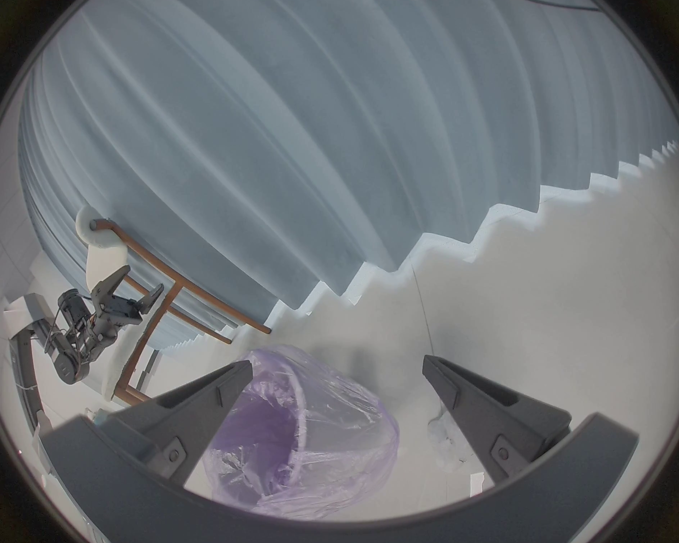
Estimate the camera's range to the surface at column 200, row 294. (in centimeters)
around 52.6 cm

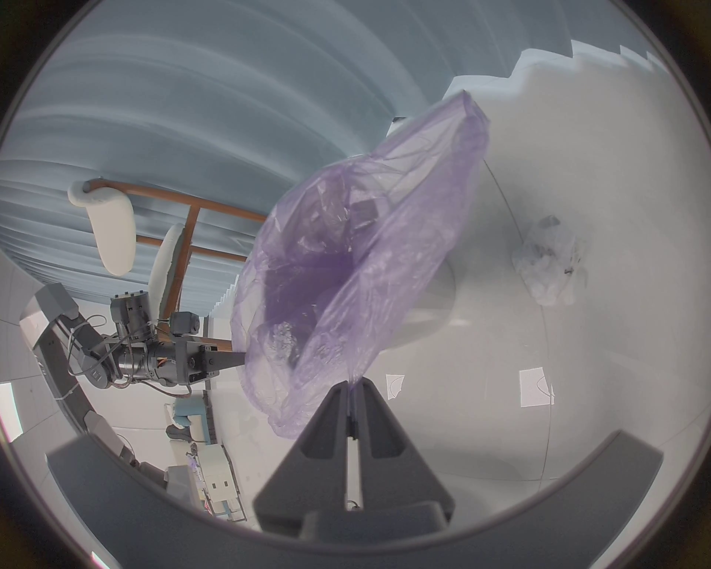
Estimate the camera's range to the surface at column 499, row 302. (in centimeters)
around 25.1 cm

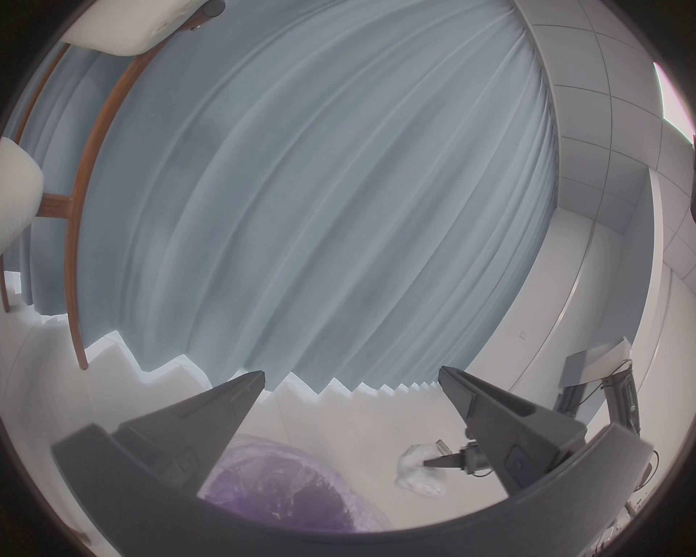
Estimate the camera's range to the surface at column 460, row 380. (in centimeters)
around 6.7 cm

